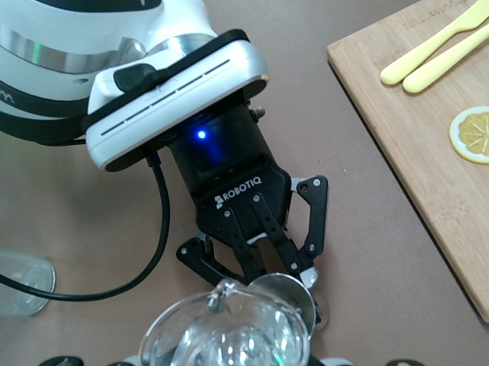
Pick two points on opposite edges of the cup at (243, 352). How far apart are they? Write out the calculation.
Actual span ≈ 6.0 cm
Opposite edges: (139, 352), (309, 352)
Span in pixels = 309 - 139 = 170 px
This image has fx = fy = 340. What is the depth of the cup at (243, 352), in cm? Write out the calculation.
Depth = focal length · actual span / span in pixels = 340 · 6.0 / 170 = 12.0 cm
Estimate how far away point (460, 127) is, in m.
0.32
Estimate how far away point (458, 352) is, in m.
0.28
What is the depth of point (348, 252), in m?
0.33
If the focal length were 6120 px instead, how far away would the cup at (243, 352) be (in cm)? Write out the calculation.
Depth = focal length · actual span / span in pixels = 6120 · 6.0 / 170 = 216.0 cm
